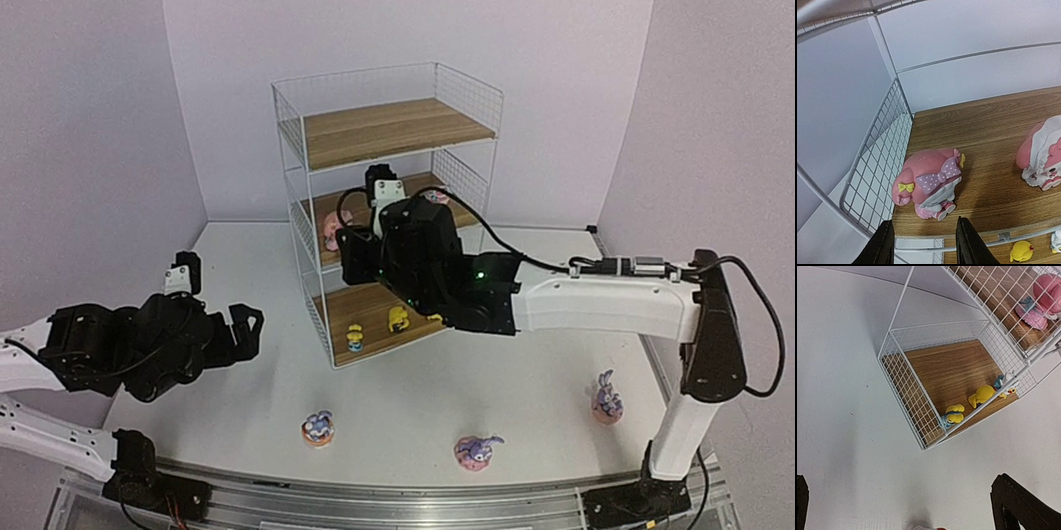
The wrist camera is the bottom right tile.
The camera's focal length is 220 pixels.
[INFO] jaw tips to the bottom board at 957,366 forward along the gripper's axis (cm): 37.4
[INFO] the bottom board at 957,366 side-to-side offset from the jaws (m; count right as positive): 0.124
